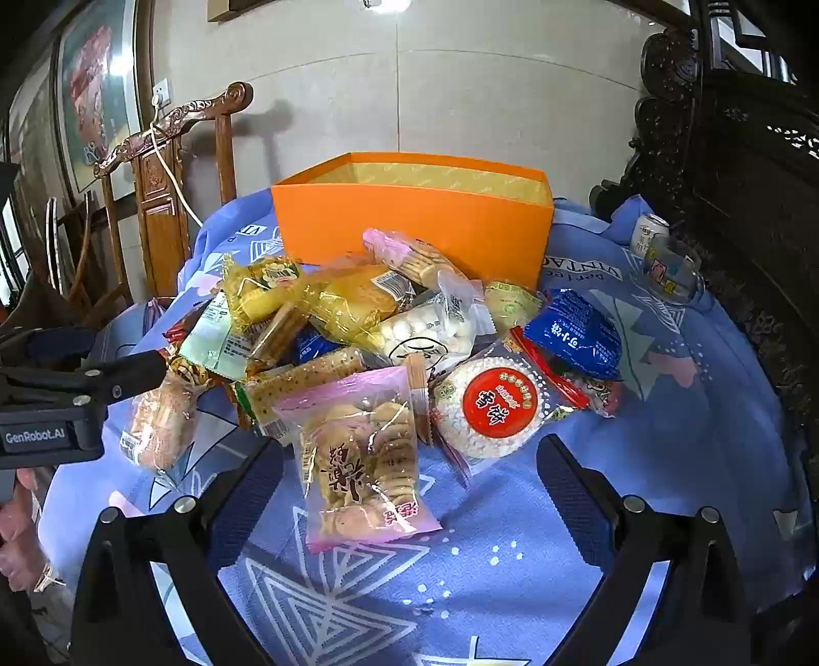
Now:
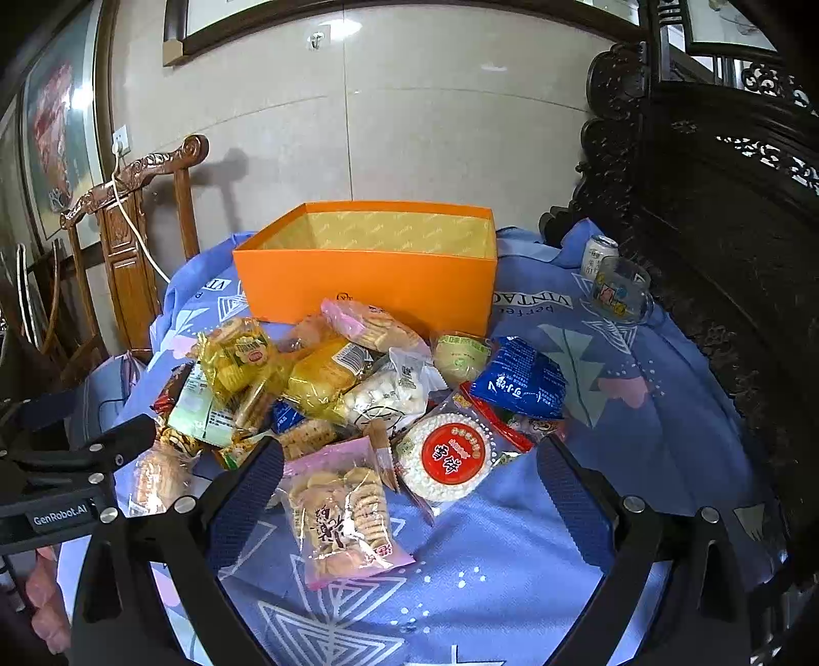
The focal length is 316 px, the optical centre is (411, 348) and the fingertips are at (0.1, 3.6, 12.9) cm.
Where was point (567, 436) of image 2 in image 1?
[620, 402]
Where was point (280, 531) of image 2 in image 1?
[285, 478]
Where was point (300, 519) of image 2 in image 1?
[310, 458]
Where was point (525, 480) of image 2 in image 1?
[577, 441]
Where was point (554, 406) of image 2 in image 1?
[610, 364]
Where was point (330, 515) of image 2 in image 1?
[348, 457]
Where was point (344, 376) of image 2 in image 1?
[383, 299]
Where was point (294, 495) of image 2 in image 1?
[307, 429]
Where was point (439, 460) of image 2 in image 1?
[484, 409]
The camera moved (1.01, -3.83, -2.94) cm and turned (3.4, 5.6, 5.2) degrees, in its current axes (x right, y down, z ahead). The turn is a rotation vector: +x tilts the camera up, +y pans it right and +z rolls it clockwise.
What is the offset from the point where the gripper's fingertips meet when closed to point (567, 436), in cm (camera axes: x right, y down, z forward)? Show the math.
In image 1: (620, 402)
Lens distortion: too large to triangulate
Depth by eye ≈ 27.2 cm
Right of the camera ≈ 15.2 cm
Down from the camera ≈ 8.5 cm
Offset = (right, down, depth) − fingertips = (15.2, 8.5, 27.2) − (0.1, 3.6, 12.9) = (15.1, 4.9, 14.3) cm
Between the fingers? no
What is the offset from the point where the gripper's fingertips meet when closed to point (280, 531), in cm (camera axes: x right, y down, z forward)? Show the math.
In image 1: (285, 478)
Lens distortion: too large to triangulate
Depth by eye ≈ 20.9 cm
Right of the camera ≈ -10.7 cm
Down from the camera ≈ 14.8 cm
Offset = (right, down, depth) − fingertips = (-10.7, 14.8, 20.9) − (0.1, 3.6, 12.9) = (-10.8, 11.2, 8.0) cm
Between the fingers? no
